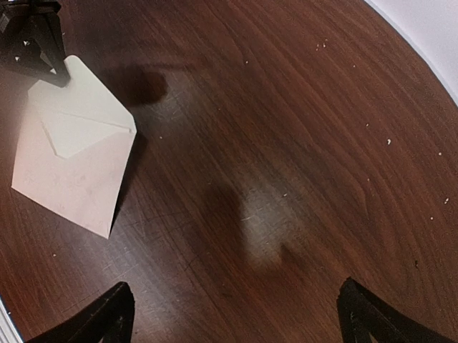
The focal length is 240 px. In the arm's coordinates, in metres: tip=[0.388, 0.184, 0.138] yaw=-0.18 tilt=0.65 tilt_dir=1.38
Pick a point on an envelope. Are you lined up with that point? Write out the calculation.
Envelope: at (76, 136)
Where the gripper would land if lowered vertically: (235, 260)
Gap right in the picture ≈ -0.167 m
Gap up in the picture ≈ 0.121 m
Picture right, in the arm's axes = (cos(yaw), sin(yaw)) = (cos(-0.18), sin(-0.18)) = (0.984, -0.179)
Picture up, in the arm's axes = (-sin(yaw), cos(yaw)) = (0.179, 0.984)
Move = gap right * picture right + gap up * picture up = -0.167 * (0.984, -0.179) + 0.121 * (0.179, 0.984) = (-0.143, 0.149) m
Goal = tip + move = (0.388, 0.184) + (-0.143, 0.149) = (0.245, 0.333) m
Distance to move = sqrt((-0.143)^2 + 0.149^2) = 0.207 m
Lined up (within 0.02 m)? 0.207 >= 0.02, so no
